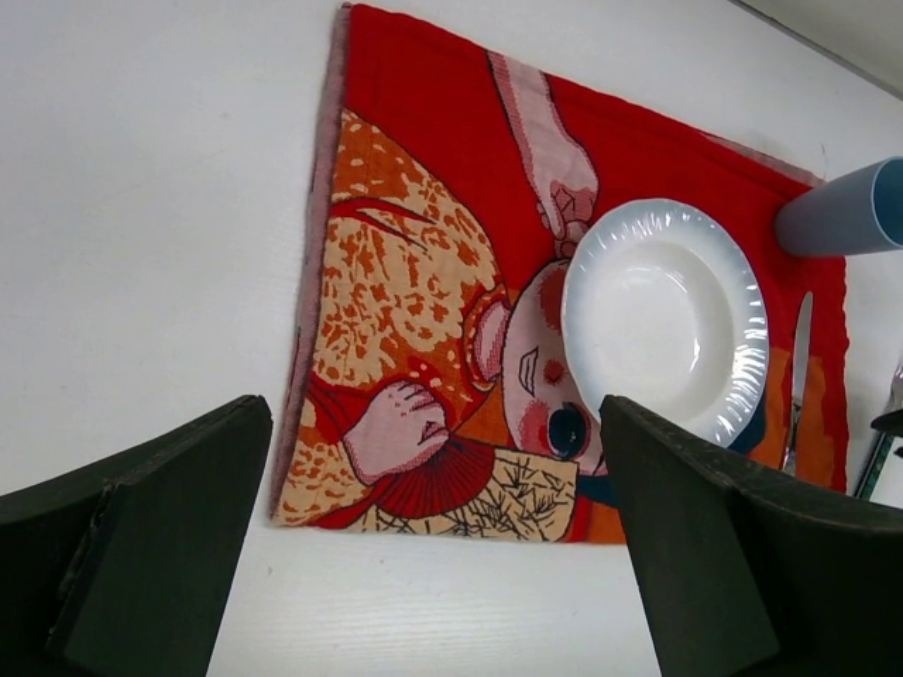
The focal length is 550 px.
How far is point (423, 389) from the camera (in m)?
0.380
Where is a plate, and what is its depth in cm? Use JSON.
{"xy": [663, 309], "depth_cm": 46.3}
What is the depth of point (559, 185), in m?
0.444
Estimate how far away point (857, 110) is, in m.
0.635
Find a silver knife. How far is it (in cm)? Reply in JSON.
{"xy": [804, 323], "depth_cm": 53.6}
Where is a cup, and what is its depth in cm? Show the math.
Location: (851, 215)
Edges: (837, 179), (844, 254)
Apparent size = sqrt((844 - 837)**2 + (254 - 179)**2) = 75 px
Actual size ~ 6.5 cm
Distance from the camera = focal length * actual size / apparent size = 550 * 6.5 / 75 = 47.7 cm
